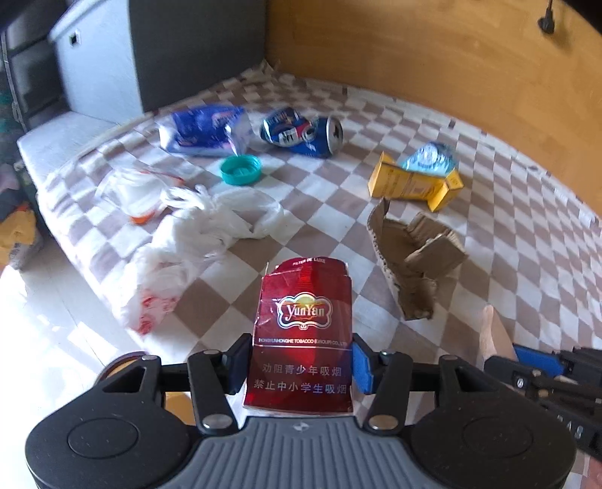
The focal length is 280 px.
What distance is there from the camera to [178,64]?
0.38m

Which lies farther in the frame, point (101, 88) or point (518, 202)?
point (101, 88)

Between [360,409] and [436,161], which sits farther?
[436,161]

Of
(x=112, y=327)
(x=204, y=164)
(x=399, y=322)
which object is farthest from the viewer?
(x=112, y=327)

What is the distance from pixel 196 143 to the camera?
345 millimetres

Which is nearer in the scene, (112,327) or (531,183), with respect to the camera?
(531,183)

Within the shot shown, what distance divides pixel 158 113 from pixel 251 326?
45.0cm

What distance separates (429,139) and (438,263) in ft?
1.12

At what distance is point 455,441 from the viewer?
0.05 meters

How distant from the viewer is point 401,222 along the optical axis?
25.7 cm

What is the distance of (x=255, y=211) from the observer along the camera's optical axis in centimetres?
25.8

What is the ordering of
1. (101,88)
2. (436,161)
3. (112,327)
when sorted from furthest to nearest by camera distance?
1. (112,327)
2. (101,88)
3. (436,161)

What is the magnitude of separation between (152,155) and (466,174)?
479mm

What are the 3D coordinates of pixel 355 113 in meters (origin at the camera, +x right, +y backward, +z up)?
(0.105, -0.462, 0.304)

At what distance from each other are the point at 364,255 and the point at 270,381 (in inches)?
6.59

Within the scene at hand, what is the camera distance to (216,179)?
0.31m

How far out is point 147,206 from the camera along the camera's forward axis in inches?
10.68

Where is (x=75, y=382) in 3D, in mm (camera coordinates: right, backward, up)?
(-706, -619, -339)

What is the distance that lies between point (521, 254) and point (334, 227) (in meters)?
0.25

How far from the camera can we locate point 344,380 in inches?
4.66

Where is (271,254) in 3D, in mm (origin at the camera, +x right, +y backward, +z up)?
(-25, -246, 18)

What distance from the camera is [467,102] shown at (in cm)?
39.8

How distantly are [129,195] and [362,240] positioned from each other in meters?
0.26
